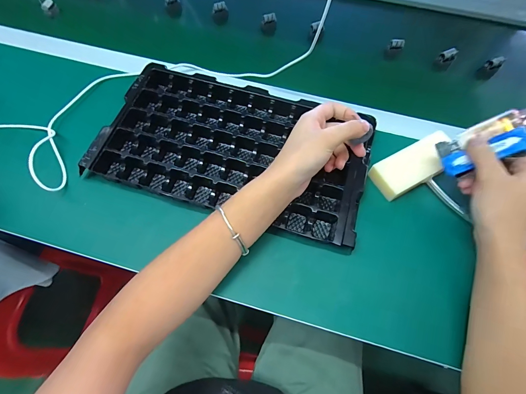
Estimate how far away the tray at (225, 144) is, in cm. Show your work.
Opposite edges: (101, 128), (361, 199)
Physical size ≈ 38.2 cm
Apparent size = √((361 - 101)² + (199 - 128)²) = 270 px
Focal length ≈ 280 px
Distance = focal length × physical size / apparent size = 280 × 38.2 / 270 = 39.6 cm
